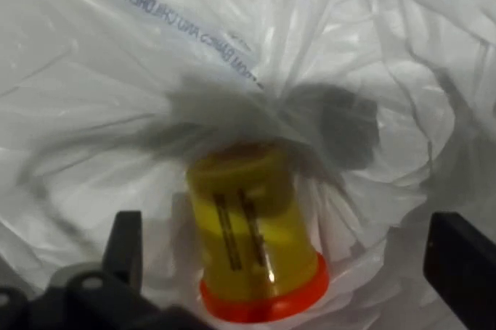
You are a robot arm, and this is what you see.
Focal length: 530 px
How far from the yellow can @ (266, 275) is the white plastic bag @ (401, 31) (cm)?
around 10.1 centimetres

open gripper how much for the yellow can (cm)?
around 4.1 centimetres

Quick question, how long is the yellow can (cm)?
around 6.6 centimetres

